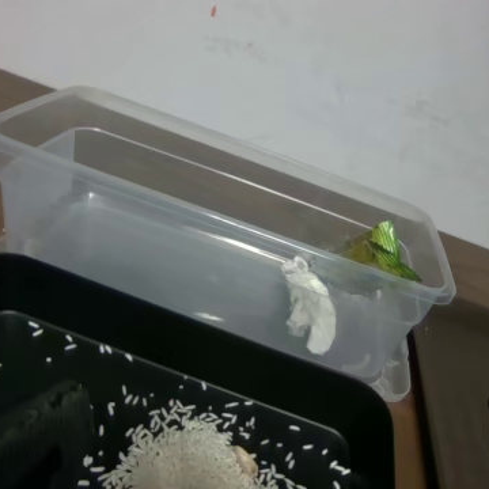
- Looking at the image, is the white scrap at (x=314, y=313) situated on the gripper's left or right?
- right
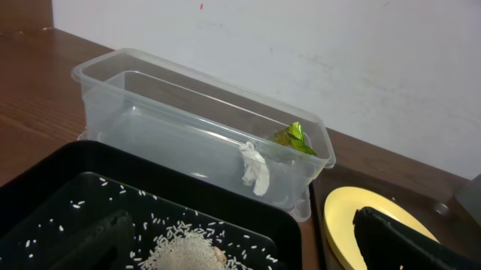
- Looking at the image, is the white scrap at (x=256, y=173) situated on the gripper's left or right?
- right
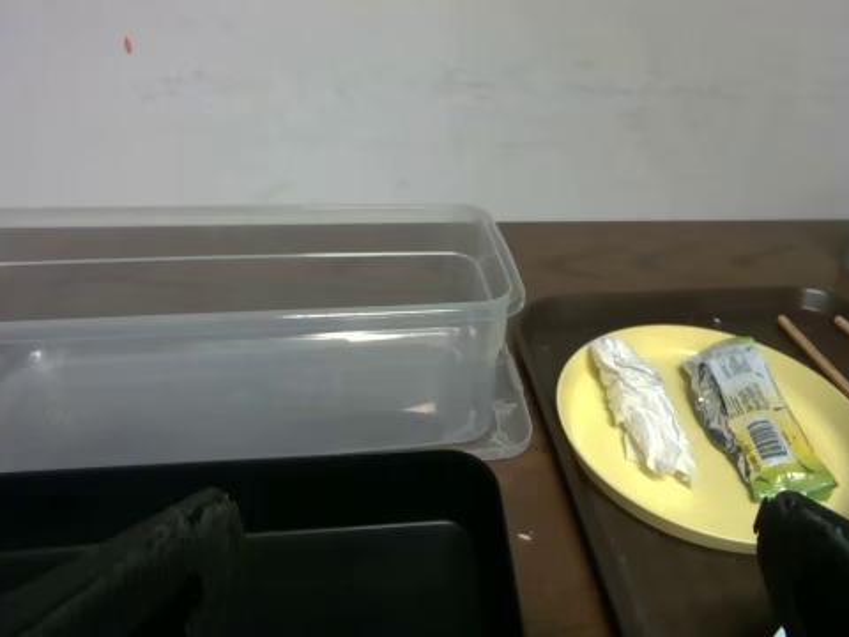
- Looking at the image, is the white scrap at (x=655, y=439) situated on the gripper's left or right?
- right
